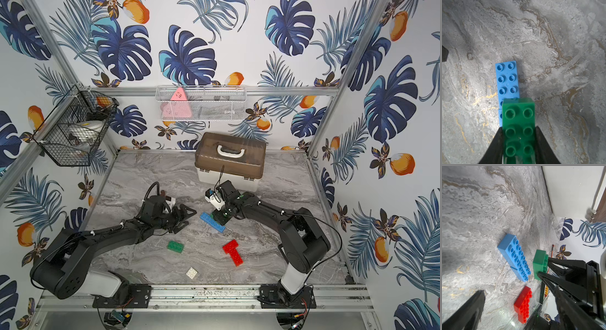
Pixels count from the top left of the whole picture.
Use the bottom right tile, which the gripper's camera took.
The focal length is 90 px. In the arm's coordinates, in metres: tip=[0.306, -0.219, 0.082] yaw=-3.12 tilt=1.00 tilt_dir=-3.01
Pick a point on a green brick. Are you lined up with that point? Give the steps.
Green brick: pixel (539, 263)
Going straight down, the gripper lands at: (478, 271)
Offset right in the image ≈ 0.100 m
Offset up in the image ≈ -0.025 m (measured in the arm's xy plane; from this camera angle, the point appears above the landing spot)
Image right, in the arm's axes = (cos(yaw), sin(yaw)) = (cos(-3.12), sin(-3.12)) = (-1.000, -0.022)
Image up, in the arm's axes = (-sin(yaw), cos(yaw)) = (0.022, -1.000)
Move = offset right × image right + offset up × image up = 0.100 × (-1.000, -0.022) + (-0.025) × (0.022, -1.000) = (-0.101, 0.023) m
Goal = tip + move = (0.306, -0.219) + (-0.101, 0.023) = (0.205, -0.196) m
Distance to move = √((-0.101)² + 0.023²) = 0.104 m
Lined up (within 0.02 m)? 0.104 ≥ 0.02, so no
